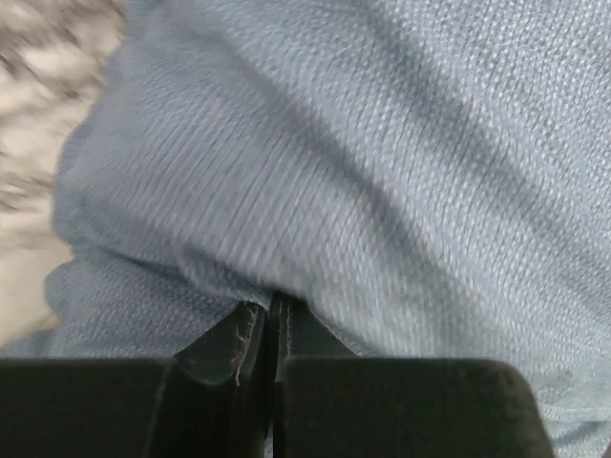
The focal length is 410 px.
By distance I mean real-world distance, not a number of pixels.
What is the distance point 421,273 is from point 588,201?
66 mm

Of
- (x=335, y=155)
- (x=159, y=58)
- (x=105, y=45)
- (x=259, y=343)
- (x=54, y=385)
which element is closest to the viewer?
(x=54, y=385)

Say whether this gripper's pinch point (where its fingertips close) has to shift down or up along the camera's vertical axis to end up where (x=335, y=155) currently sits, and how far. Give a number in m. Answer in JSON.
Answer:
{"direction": "up", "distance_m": 0.040}

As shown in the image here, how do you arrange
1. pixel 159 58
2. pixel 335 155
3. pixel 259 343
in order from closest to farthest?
pixel 259 343 < pixel 335 155 < pixel 159 58

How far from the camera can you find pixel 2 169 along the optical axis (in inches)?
9.37

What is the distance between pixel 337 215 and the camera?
112mm

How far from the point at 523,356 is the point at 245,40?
128mm

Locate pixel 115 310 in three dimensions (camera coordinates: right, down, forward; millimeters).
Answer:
(-60, 26, 128)

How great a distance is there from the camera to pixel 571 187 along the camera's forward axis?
12.9 centimetres

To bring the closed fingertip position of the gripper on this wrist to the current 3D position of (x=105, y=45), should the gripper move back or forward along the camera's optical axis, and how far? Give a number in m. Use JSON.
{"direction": "forward", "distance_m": 0.117}

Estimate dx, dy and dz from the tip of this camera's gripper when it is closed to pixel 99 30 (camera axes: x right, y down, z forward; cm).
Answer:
(-12.3, -14.9, 11.4)

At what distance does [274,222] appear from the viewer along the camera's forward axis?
111 millimetres

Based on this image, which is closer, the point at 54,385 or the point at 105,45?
the point at 54,385

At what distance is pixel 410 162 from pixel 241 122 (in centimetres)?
4.9

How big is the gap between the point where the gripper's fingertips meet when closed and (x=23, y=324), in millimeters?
193

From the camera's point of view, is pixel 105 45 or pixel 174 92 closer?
pixel 174 92

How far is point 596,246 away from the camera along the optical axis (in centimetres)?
13.3

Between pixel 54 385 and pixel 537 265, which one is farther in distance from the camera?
pixel 537 265

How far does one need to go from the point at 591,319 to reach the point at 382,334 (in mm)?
79

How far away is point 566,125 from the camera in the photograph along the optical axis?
0.422 feet

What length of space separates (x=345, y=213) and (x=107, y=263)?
80mm

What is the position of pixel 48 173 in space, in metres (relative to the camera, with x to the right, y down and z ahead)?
(-0.159, -0.035, 0.251)

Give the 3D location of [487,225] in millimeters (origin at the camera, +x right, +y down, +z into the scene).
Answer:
(54, -1, 123)

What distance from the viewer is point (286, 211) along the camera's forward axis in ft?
0.36

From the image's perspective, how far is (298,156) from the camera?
4.46 inches

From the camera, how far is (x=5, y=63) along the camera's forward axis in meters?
0.24
